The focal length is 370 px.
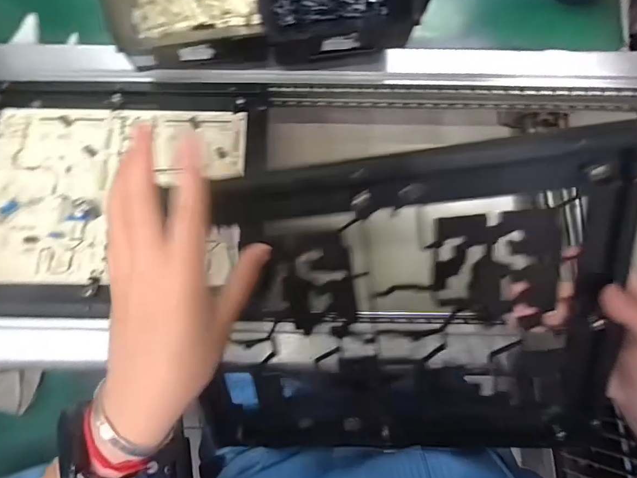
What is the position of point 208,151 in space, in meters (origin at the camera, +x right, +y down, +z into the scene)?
(-0.123, -0.098, 0.408)

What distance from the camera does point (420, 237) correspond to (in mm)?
269

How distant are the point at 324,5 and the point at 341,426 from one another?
17.95 inches

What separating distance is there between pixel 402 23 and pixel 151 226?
13.26 inches

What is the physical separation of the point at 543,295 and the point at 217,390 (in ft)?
0.959

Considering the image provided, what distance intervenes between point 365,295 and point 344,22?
31.7cm

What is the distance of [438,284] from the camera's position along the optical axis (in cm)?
28.3

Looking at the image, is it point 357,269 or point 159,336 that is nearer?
point 159,336

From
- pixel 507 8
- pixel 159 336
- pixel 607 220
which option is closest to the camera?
pixel 159 336

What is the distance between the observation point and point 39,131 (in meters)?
0.411

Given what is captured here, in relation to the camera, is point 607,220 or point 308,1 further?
point 308,1

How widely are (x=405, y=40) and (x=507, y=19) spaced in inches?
8.59

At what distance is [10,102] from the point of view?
419 millimetres

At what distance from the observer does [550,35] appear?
1.569ft

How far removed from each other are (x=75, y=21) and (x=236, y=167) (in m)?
0.347

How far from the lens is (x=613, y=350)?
0.891 ft

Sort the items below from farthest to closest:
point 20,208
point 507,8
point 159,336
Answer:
point 507,8, point 20,208, point 159,336

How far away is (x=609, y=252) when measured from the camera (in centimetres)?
25.3

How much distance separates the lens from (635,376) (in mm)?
268

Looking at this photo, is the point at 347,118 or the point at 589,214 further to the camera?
the point at 347,118

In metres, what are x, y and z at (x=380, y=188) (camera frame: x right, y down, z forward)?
(0.042, -0.034, 0.253)

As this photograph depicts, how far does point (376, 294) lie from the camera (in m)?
0.291

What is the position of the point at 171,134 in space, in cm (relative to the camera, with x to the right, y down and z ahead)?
(-16.5, -11.7, 40.7)
